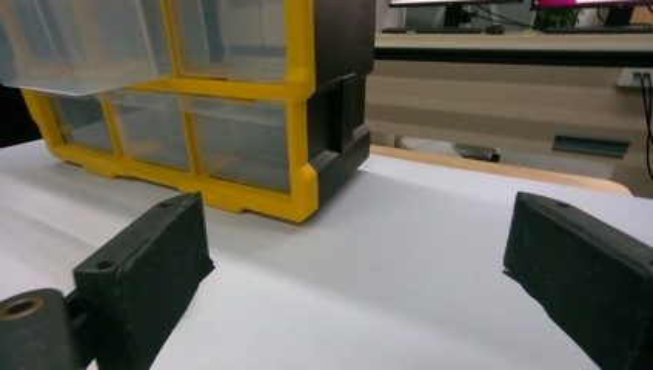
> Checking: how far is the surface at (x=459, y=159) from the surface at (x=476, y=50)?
653 mm
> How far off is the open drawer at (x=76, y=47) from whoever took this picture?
230 mm
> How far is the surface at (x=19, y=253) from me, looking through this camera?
267 mm
